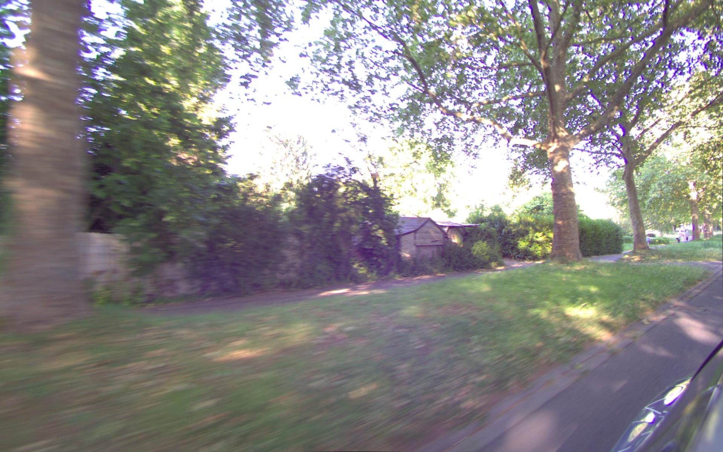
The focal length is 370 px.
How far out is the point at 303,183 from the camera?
42.6ft

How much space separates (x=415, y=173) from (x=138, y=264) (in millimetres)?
50389

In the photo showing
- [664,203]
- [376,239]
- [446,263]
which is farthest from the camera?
[664,203]

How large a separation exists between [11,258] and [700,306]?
35.4ft

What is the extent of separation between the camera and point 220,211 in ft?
33.7

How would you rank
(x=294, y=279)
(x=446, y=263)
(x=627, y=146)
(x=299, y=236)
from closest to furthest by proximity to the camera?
(x=294, y=279) → (x=299, y=236) → (x=446, y=263) → (x=627, y=146)

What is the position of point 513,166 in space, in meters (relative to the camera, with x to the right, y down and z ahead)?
(9.64, -3.28, 23.01)

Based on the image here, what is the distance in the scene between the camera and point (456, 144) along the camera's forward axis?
74.4ft

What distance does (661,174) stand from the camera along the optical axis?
37.7 metres

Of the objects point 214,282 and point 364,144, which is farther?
point 364,144

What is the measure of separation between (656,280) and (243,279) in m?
10.9

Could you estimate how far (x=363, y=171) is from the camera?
52.2 feet

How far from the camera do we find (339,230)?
13.0 metres

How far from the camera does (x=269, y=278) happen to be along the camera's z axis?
11.4 meters

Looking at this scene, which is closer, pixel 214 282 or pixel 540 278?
pixel 540 278

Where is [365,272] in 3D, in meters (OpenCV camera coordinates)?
(0.34, 1.83, 14.00)

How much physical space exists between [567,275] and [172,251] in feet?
33.5

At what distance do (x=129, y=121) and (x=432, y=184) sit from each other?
169 ft

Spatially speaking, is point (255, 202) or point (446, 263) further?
point (446, 263)

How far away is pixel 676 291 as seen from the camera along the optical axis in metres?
8.21

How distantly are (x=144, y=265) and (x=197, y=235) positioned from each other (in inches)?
58.6

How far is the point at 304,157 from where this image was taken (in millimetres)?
73499

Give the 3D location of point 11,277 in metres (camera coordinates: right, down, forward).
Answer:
(-3.48, 0.54, 3.77)
